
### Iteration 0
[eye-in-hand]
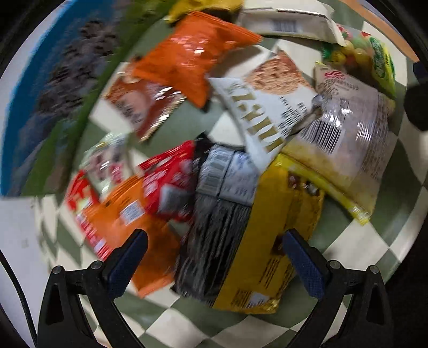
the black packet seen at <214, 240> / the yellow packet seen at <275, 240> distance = 4.4 cm
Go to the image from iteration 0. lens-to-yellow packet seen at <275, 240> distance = 10.3 cm

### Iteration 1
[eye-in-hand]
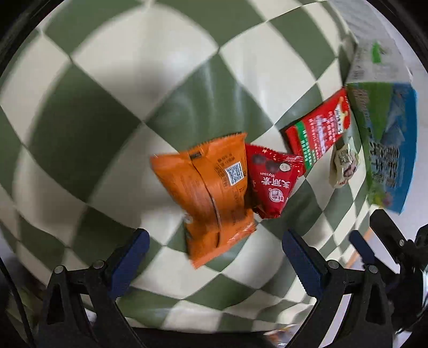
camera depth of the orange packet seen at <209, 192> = 11.8 cm
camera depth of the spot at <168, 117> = 10.0 cm
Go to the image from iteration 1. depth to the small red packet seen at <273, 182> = 12.3 cm
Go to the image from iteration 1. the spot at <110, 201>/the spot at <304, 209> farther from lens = the spot at <304, 209>

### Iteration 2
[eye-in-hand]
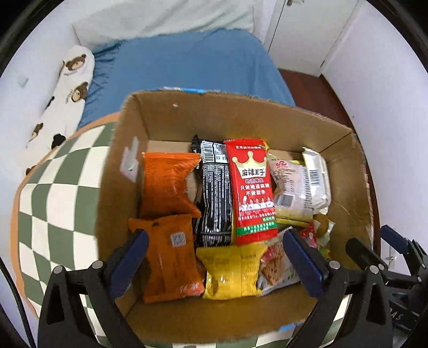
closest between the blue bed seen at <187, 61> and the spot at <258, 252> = the spot at <258, 252>
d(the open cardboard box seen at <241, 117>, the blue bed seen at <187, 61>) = 84.4 cm
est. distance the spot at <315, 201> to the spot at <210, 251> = 17.4 cm
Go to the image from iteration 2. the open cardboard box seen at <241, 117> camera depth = 19.7 cm
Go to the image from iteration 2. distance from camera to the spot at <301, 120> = 19.5 cm
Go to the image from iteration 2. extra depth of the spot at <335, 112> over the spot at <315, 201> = 115.8 cm
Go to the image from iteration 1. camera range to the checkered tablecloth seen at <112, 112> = 8.7 cm
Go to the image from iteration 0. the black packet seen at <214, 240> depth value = 11.2 cm
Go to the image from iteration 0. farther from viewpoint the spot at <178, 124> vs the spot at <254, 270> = the spot at <178, 124>
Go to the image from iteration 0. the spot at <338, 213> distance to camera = 10.2 cm
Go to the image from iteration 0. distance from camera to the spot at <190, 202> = 12.1 cm
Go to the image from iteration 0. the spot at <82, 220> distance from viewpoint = 14.8 cm
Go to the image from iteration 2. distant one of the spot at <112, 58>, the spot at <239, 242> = the spot at <112, 58>
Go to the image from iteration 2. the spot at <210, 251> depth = 18.9 cm
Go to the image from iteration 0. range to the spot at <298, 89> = 9.6 cm
